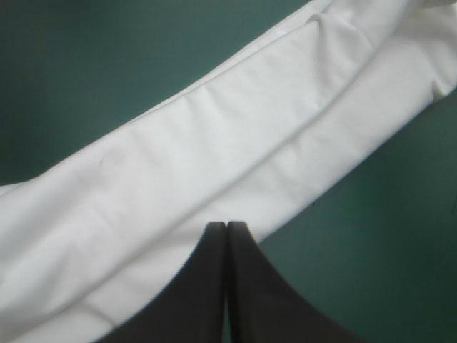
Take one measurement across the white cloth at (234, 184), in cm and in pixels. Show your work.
True span ~ 12.5 cm
Edges: (180, 93), (265, 235)
Span in the image = sqrt((265 - 180)**2 + (235 - 93)**2) = 165 px
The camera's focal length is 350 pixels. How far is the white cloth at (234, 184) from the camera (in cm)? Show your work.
Depth = focal length * true span / span in the image = 350 * 12.5 / 165 = 26.5 cm
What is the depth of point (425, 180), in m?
0.28
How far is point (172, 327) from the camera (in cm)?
6.2
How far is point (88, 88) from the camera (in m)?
0.27
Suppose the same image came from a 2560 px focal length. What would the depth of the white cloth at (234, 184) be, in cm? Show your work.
Depth = focal length * true span / span in the image = 2560 * 12.5 / 165 = 193.9 cm
